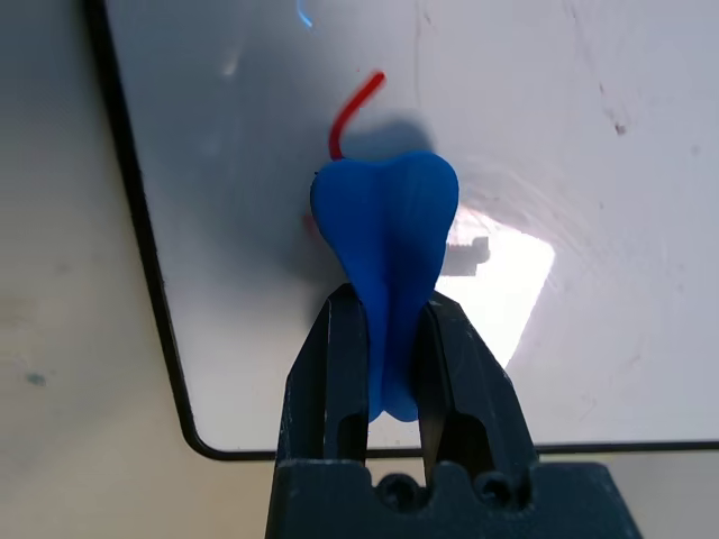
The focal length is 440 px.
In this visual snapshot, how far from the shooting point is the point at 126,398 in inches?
5.54

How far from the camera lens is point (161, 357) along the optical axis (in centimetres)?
13.9

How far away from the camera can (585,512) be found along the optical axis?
5.9 centimetres

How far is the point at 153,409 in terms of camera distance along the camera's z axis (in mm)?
145

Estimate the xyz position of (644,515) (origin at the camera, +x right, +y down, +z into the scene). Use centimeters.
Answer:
(12.4, 10.5, 18.6)

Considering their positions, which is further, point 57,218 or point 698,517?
point 698,517

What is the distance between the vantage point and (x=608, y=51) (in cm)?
10.9

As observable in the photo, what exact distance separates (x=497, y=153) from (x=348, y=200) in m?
0.046

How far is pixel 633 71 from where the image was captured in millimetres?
111

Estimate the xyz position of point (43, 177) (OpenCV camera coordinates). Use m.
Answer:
(-0.080, -0.024, 0.112)

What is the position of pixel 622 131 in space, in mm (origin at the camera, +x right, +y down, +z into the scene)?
(72, -37, 117)

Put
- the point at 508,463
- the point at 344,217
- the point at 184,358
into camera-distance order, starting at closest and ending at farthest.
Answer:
the point at 508,463, the point at 344,217, the point at 184,358

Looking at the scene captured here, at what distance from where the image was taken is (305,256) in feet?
0.421

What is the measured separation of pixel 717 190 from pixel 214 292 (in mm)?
148

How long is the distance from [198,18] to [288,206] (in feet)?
0.163

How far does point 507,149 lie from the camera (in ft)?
0.387

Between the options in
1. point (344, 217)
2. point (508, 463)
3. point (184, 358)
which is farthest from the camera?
point (184, 358)

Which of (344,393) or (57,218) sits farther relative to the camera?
(57,218)

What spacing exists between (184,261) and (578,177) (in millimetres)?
113

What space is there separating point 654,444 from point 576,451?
3.0 centimetres

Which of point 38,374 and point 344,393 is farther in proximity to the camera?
point 38,374

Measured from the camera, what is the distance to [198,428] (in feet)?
0.500
